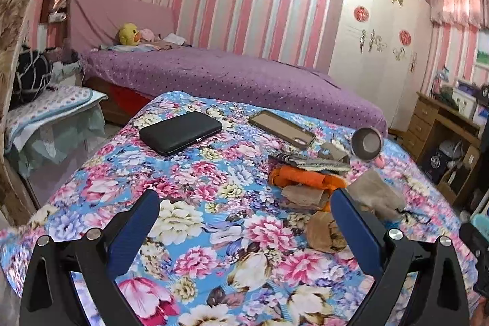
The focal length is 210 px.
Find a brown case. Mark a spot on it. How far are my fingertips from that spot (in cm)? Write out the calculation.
Where the fingertips would meet: at (243, 187), depth ≈ 13.1 cm
Brown case: at (280, 128), depth ≈ 46.4 cm
Ahead = object depth - fingertip depth = 46.4 - 13.1 = 33.3 cm
Right of the fingertips ≈ 8.3 cm
Down from the fingertips ≈ -4.4 cm
Straight-line distance = √(ahead² + right² + down²) = √(33.3² + 8.3² + (-4.4)²) = 34.6 cm
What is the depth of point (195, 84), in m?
1.054
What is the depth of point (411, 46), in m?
1.974
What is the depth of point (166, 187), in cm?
24.4
